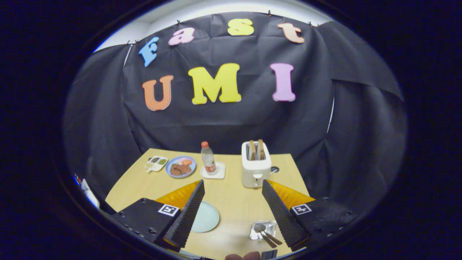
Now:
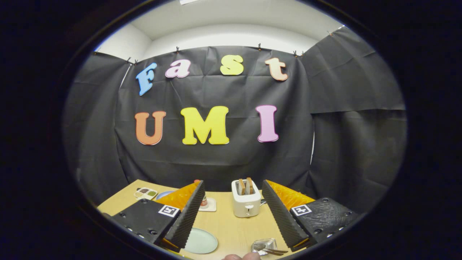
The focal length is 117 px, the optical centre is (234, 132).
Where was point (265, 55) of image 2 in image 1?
[277, 20]
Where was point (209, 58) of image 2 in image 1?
[214, 23]
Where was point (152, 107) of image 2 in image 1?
[159, 74]
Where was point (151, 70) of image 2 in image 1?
[153, 43]
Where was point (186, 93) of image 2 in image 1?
[192, 55]
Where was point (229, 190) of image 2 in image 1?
[239, 153]
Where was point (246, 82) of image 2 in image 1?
[258, 42]
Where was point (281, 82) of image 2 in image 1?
[298, 44]
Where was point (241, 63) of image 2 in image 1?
[250, 25]
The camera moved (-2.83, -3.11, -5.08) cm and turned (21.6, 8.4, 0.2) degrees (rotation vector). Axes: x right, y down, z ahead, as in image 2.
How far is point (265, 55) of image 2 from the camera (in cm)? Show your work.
Match in image 1: (277, 20)
Lens distortion: too large to triangulate
Estimated depth ≈ 88.7 cm
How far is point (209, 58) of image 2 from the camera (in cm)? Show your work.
Match in image 1: (214, 23)
Lens distortion: too large to triangulate
Estimated depth ≈ 82.1 cm
